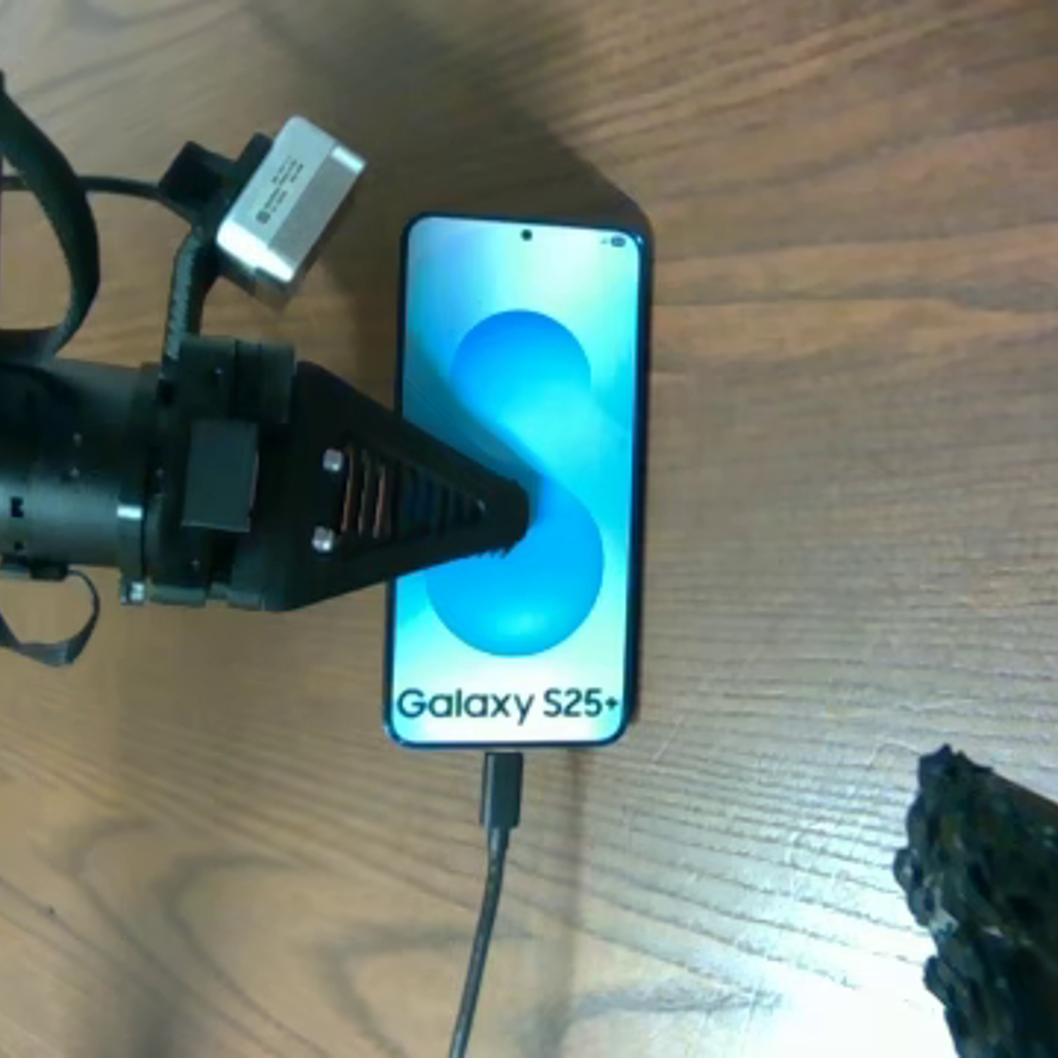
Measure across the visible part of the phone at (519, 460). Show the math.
Real span ≈ 15.6 cm
Endpoints: (508, 743), (529, 221)
Span in pixels = √((529 − 508)² + (743 − 221)²) = 522 px
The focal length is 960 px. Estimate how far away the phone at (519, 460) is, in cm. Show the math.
Depth = focal length × real span ÷ span in pixels = 960 × 15.6 ÷ 522 = 28.7 cm
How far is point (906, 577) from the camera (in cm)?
24.2
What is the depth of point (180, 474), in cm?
22.8
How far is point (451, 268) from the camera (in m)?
0.282
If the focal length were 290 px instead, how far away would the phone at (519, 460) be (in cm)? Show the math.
Depth = focal length × real span ÷ span in pixels = 290 × 15.6 ÷ 522 = 8.7 cm
